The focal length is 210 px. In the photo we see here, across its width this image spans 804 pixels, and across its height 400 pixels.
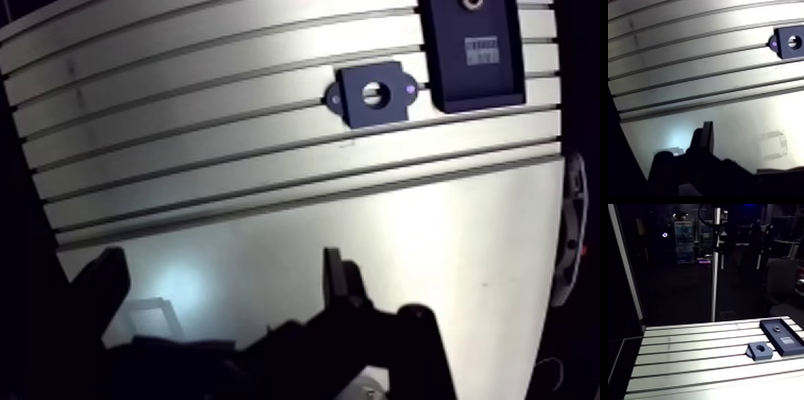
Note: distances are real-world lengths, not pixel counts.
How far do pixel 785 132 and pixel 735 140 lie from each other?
0.15 meters

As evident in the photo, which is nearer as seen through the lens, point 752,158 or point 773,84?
point 773,84

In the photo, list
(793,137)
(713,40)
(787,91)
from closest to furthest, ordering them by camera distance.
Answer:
(713,40) < (787,91) < (793,137)

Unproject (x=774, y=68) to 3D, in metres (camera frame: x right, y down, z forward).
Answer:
(0.169, -0.074, 0.507)

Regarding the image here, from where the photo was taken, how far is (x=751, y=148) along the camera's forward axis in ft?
1.92

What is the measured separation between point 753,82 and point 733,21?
16.1 cm

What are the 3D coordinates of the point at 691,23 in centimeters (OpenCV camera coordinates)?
(-3.6, -17.5, 48.0)

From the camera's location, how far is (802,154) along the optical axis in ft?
1.93

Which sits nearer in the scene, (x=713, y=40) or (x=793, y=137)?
(x=713, y=40)

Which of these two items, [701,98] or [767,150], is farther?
[767,150]

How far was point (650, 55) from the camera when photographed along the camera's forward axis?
515mm

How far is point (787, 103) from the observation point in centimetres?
53.1

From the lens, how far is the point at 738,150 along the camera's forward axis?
1.940 feet

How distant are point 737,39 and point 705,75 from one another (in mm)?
118

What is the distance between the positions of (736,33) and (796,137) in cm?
33.6

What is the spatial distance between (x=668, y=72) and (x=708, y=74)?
9.9 centimetres

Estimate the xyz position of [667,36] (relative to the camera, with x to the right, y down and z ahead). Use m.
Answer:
(-0.095, -0.147, 0.495)

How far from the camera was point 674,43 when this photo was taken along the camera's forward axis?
1.647 ft

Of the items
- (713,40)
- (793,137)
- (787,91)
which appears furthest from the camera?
(793,137)

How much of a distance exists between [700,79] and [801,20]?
29.6 cm

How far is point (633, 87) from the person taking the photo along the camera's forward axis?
550mm

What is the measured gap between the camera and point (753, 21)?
0.47m

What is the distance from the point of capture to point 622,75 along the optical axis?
54.6 cm
